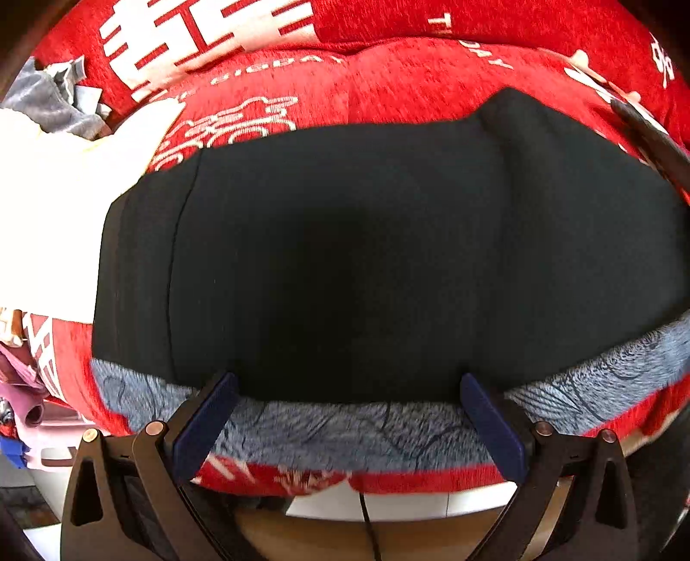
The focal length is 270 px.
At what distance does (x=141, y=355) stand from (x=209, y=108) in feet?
0.838

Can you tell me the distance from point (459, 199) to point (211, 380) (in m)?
0.135

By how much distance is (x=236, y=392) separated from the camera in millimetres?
106

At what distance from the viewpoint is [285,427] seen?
0.106 meters

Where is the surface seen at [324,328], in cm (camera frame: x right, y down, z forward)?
(-0.9, 1.4, 11.0)

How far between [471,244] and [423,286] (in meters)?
0.030

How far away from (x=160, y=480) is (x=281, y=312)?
8.2 centimetres

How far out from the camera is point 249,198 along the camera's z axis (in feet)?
0.404

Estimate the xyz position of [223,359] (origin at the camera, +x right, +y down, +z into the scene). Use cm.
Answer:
(-5.7, 3.0, 11.1)

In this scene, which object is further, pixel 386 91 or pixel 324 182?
pixel 386 91

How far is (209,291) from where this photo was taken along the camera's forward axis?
11.6 cm

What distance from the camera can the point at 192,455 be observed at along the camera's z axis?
6.4 centimetres

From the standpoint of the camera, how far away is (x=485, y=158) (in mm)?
115

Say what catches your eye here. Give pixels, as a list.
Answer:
- crumpled grey garment [52, 104]
- grey leaf-patterned band [366, 435]
- white sheet [56, 207]

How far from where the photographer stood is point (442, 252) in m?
0.110

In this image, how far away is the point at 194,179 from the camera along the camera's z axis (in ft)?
0.430

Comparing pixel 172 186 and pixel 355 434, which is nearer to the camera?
pixel 355 434

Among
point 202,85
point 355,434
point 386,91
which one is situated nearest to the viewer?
point 355,434
